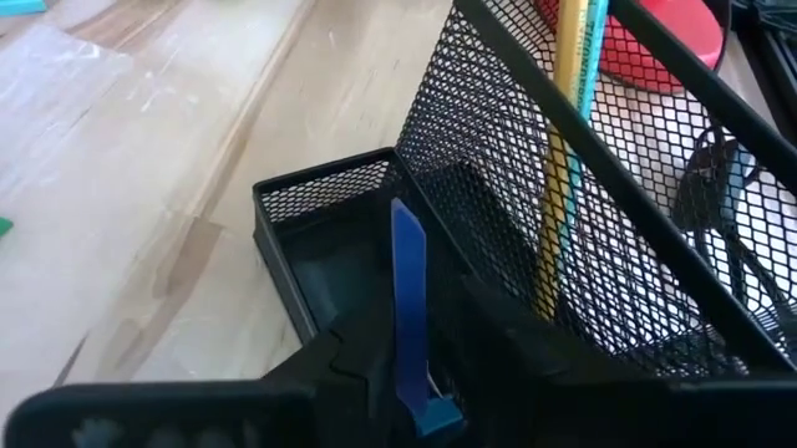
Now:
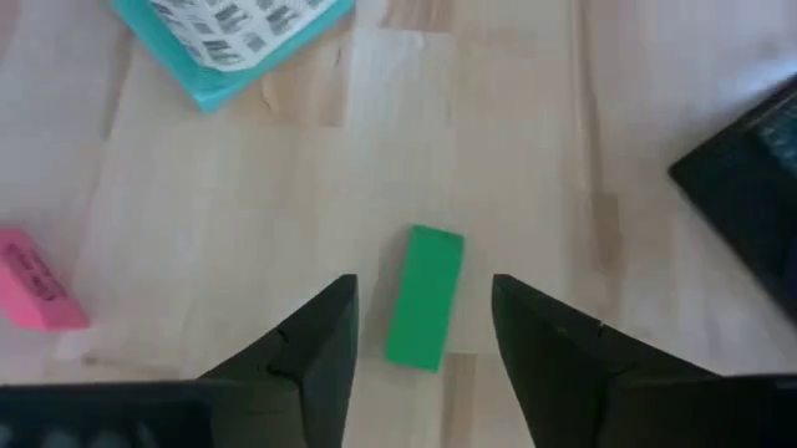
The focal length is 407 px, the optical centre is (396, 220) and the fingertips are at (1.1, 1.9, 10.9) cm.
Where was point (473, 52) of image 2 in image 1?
[145, 77]
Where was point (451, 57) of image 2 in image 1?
[120, 74]
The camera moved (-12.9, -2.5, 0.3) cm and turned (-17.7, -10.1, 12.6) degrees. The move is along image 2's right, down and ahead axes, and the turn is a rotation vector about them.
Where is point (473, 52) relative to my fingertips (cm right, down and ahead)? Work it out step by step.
Same point in image 1: (145, 77)
Lens distortion: small
Corrected for the turn = (145, 77) rotated by (17.7, 10.1, -12.6) degrees = (169, -4)
Shift in x = 169 - 473 = -304 px
Pixels from centre = 169 - 396 = -227 px
Depth = (focal length * move right - pixels from centre * move ahead) / shift = (407 * (-12.9) - (-227) * 0.3) / (-304) = (-5250.3 - (-68.1)) / (-304) = -5182.2 / (-304) = 17.0 cm
Right of the camera = (x - centre x) * depth / focal length = (473 - 396) * 17.0 / 407 = 3.2 cm
Down from the camera = (y - centre y) * depth / focal length = (52 - 220) * 17.0 / 407 = -7.0 cm
From the fingertips = (right, down, depth) - fingertips = (3.2, -7.0, 17.0) - (1.1, 1.9, 10.9) = (2.1, -8.9, 6.1) cm
If I closed now, would that point be between the fingertips? no
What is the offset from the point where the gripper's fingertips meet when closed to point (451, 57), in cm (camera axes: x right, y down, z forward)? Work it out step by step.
Same point in image 1: (120, 74)
Lens distortion: small
Corrected for the turn = (120, 74) rotated by (17.7, 10.1, -12.6) degrees = (146, 1)
Shift in x = 146 - 451 = -305 px
Pixels from centre = 146 - 396 = -250 px
Depth = (focal length * move right - pixels from centre * move ahead) / shift = (407 * (-12.9) - (-250) * 0.3) / (-305) = (-5250.3 - (-75)) / (-305) = -5175.3 / (-305) = 17.0 cm
Right of the camera = (x - centre x) * depth / focal length = (451 - 396) * 17.0 / 407 = 2.3 cm
Down from the camera = (y - centre y) * depth / focal length = (57 - 220) * 17.0 / 407 = -6.8 cm
From the fingertips = (right, down, depth) - fingertips = (2.3, -6.8, 17.0) - (1.1, 1.9, 10.9) = (1.2, -8.7, 6.1) cm
If I closed now, would that point be between the fingertips? no
